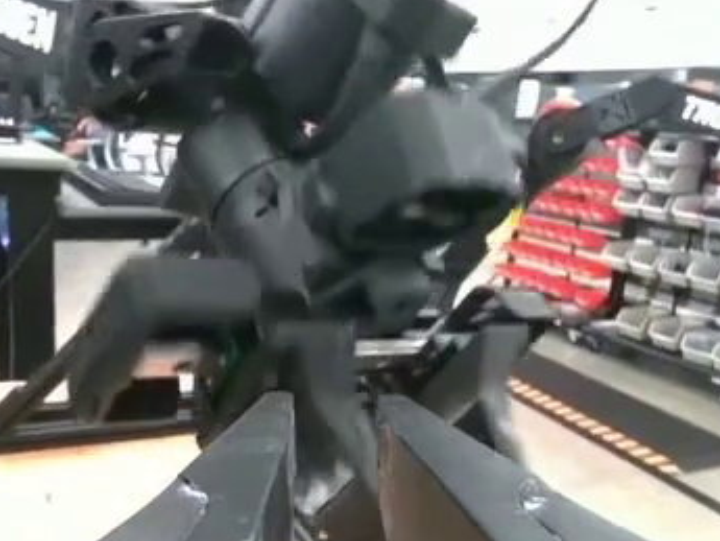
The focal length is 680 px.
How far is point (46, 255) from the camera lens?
3.381ft

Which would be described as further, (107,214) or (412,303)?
(107,214)

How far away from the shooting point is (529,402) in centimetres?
211.5

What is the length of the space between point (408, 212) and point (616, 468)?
5.707 ft

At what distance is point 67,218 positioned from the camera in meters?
1.037

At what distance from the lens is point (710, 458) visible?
1853 millimetres

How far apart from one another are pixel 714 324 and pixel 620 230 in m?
0.485

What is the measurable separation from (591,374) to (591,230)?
0.657 meters

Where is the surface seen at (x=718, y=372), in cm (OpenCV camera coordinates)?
(115.4, 33.6, 230.9)

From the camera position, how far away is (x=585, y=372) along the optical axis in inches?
94.64

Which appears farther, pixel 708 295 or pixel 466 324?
pixel 708 295

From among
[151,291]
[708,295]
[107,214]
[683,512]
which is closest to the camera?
[151,291]

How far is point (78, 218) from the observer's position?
104.6cm

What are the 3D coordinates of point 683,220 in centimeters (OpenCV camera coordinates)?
(114.6, -17.5, 256.7)

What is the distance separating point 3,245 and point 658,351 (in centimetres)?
218.4

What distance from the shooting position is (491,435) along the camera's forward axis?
227 mm

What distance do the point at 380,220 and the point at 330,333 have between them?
46mm

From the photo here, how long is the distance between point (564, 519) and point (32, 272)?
1101 mm

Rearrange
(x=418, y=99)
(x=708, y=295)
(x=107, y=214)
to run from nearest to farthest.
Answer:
(x=418, y=99)
(x=107, y=214)
(x=708, y=295)

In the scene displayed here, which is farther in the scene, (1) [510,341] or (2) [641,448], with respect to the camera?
(2) [641,448]

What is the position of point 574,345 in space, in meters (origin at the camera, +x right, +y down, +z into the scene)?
(0.814, 0.292, 2.687)

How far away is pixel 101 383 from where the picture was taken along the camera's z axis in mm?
187

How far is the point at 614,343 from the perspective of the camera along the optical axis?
260.0cm
